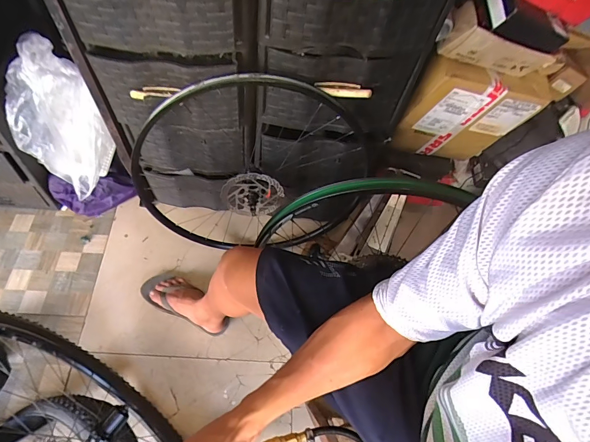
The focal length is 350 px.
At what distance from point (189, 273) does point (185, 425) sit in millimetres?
411

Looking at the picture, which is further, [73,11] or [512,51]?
[512,51]

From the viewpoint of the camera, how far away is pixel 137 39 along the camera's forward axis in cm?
62.8

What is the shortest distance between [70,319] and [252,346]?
535 millimetres

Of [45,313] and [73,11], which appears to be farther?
[45,313]

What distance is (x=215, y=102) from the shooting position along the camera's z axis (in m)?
0.731

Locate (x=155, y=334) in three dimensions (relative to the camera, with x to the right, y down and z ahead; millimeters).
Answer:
(-403, 325, 982)

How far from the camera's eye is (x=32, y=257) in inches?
41.11

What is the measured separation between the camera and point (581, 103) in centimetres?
98.0

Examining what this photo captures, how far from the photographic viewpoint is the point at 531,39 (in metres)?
0.775

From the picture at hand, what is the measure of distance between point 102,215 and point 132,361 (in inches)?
19.30

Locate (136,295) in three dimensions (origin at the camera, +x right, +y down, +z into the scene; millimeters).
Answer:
(-488, 228, 1041)

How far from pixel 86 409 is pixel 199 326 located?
331mm

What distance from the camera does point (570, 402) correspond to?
0.223m

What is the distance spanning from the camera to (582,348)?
22.3 cm

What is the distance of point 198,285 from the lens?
41.78 inches

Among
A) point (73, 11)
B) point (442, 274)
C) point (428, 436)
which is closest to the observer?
point (442, 274)

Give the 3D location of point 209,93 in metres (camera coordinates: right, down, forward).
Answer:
(-0.175, -0.256, 0.697)

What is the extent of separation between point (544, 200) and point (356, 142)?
0.632m

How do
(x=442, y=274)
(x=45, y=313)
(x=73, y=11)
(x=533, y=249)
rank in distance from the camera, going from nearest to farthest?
(x=533, y=249) < (x=442, y=274) < (x=73, y=11) < (x=45, y=313)

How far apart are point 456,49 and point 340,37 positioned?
0.921 ft

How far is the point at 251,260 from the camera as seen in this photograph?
0.585m

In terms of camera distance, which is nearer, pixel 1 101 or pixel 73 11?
pixel 73 11
